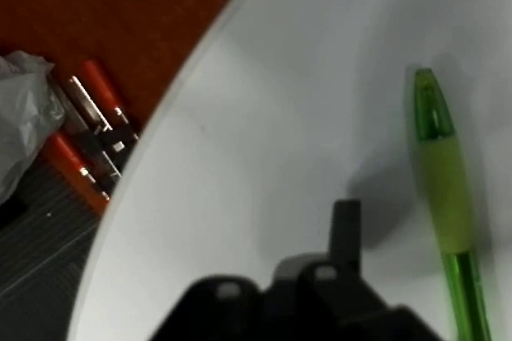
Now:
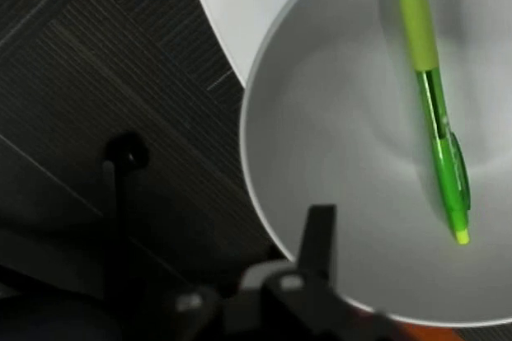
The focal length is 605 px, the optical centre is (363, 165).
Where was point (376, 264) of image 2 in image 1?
out of view
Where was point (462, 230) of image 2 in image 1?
out of view
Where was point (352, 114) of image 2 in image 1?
out of view
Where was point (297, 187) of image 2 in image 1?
out of view
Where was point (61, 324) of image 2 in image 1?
out of view
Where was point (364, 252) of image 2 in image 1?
out of view
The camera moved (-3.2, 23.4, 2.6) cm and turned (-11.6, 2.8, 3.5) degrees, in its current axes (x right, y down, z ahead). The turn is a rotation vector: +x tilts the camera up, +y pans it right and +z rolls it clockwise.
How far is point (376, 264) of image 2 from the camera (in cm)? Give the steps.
Same point in image 1: out of view, so can't triangulate
Depth by eye ≈ 25.6 cm
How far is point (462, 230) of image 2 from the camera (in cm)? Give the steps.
Same point in image 1: out of view, so can't triangulate
Depth by eye ≈ 27.4 cm
